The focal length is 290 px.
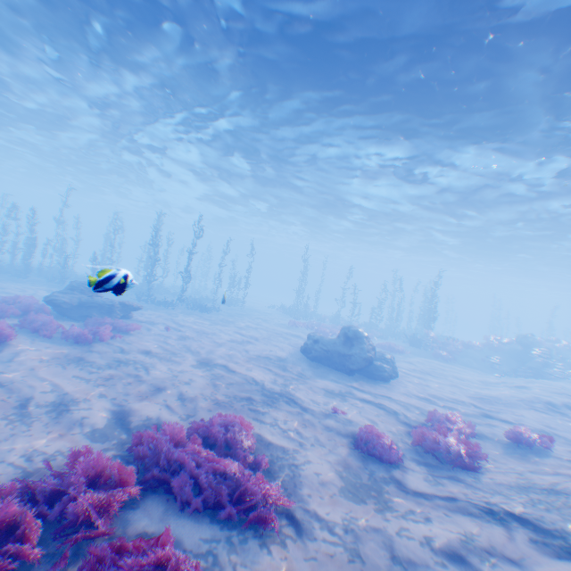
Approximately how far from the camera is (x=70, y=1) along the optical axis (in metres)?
10.8

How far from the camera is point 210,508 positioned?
4.68m

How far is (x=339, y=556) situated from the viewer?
423 centimetres

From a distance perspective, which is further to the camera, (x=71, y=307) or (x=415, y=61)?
(x=71, y=307)

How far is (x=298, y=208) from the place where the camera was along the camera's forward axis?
3356cm

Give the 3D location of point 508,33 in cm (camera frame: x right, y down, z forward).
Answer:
(685, -772, 875)

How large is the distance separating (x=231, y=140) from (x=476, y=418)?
811 inches

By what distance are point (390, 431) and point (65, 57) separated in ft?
72.2

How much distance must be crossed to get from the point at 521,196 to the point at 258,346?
20148 mm

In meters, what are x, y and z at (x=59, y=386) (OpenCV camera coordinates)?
(-5.97, 2.67, 7.54)

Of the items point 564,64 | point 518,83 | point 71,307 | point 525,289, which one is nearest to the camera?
point 564,64

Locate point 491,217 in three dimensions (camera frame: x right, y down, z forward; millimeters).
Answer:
(17389, -5771, 24141)

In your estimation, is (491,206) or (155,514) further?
(491,206)

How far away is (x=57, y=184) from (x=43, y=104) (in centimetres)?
3727

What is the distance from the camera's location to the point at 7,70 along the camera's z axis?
16.5 metres

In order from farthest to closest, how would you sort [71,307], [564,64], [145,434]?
[71,307]
[564,64]
[145,434]

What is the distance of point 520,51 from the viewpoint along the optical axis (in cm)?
923

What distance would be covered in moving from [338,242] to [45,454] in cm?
4874

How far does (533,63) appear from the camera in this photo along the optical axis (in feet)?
31.4

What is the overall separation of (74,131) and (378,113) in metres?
24.6

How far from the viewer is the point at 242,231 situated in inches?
2408

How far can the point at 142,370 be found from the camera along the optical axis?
9.65 m

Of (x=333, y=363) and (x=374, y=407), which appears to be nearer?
(x=374, y=407)
